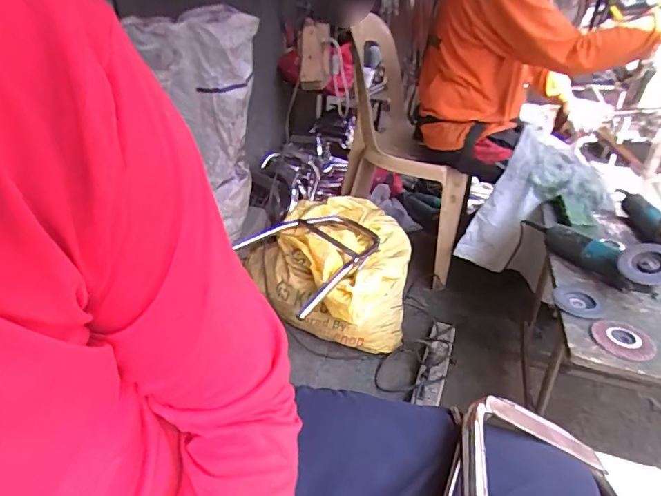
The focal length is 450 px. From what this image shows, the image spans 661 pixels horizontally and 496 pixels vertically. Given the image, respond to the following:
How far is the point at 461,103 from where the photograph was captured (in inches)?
50.69

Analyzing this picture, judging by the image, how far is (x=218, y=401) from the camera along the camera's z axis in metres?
0.281

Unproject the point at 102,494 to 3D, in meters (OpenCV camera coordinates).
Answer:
(-0.115, 0.124, 0.228)

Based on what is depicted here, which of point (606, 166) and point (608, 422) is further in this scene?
point (606, 166)

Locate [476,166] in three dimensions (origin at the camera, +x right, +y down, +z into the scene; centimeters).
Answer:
(41.6, -23.2, 128.1)

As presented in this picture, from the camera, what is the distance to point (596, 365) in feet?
2.353

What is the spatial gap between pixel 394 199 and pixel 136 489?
1691mm

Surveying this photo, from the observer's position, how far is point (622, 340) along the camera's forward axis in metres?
0.758

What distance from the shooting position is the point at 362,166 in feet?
5.536

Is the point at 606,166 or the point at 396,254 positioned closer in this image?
the point at 396,254

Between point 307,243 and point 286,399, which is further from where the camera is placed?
point 307,243

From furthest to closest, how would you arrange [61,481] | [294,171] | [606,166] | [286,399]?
[606,166] > [294,171] > [286,399] > [61,481]

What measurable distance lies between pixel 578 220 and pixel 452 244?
40.8cm

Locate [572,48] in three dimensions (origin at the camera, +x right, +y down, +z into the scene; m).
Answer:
(0.579, -0.479, 1.081)

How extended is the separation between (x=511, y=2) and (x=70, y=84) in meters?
0.976

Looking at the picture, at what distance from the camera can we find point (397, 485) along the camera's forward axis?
38.3cm

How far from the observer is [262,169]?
5.639ft

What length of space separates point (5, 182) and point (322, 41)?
3.675ft

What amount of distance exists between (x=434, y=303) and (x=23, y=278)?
142.0cm

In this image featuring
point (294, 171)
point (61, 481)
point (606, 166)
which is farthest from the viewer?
point (606, 166)

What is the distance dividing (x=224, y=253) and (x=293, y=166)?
154.8cm

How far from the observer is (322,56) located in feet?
3.846

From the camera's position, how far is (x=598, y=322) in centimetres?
78.7
